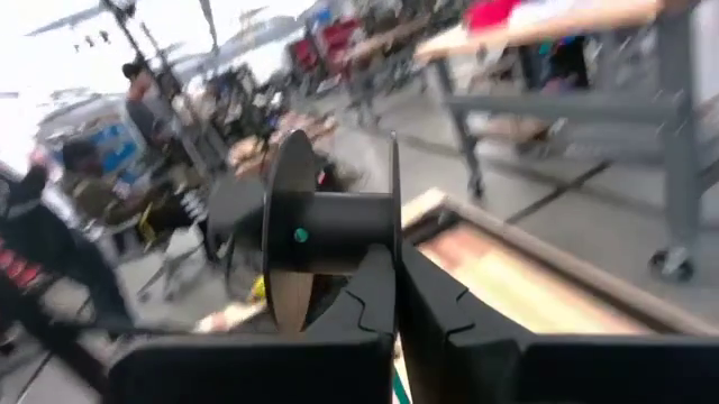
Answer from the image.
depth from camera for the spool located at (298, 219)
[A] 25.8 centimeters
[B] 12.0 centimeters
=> B
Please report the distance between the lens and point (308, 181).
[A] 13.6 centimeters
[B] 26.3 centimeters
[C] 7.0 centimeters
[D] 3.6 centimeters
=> A
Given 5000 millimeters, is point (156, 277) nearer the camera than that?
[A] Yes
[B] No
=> A
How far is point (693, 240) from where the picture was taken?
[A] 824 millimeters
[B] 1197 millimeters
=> B
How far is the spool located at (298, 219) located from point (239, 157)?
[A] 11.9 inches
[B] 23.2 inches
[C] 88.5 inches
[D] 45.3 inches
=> C
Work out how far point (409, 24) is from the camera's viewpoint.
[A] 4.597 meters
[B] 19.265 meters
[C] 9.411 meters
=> A
